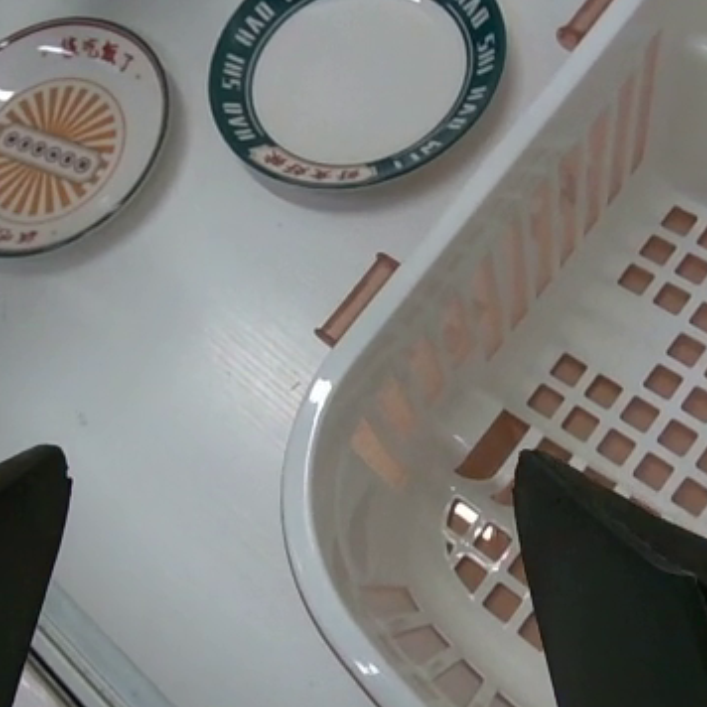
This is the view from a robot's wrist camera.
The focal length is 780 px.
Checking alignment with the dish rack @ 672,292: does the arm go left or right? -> That's right.
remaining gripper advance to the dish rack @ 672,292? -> Approx. 22.9 cm.
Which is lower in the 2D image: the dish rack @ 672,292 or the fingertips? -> In the 2D image, the fingertips appear lower than the dish rack @ 672,292.
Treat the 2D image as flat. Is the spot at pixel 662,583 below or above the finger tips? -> In the 2D image, the spot at pixel 662,583 is below the finger tips.
